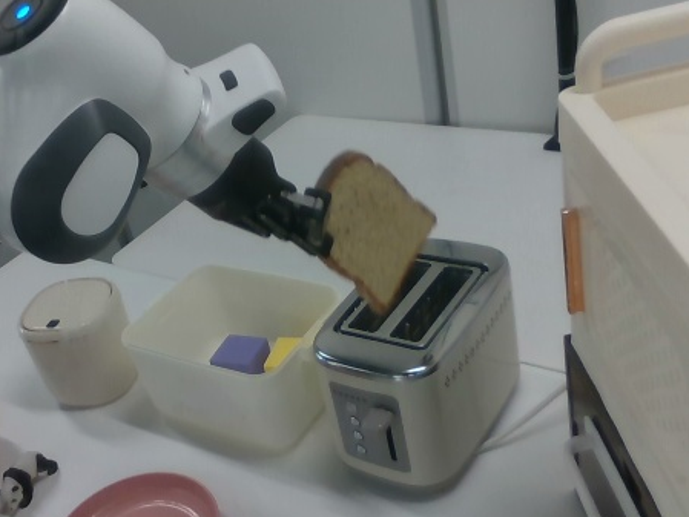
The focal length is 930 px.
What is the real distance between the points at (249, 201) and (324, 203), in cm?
6.5
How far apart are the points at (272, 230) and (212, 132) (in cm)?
16.3
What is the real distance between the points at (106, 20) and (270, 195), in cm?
20.7
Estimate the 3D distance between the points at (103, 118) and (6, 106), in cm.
6.3
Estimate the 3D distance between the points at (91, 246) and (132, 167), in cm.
6.0
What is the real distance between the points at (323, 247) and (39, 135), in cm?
32.3
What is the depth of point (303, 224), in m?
0.82
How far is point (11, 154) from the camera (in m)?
0.60
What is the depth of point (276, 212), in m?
0.78
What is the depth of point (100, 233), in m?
0.63
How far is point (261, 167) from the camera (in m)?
0.74
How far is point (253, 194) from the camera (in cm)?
74.0
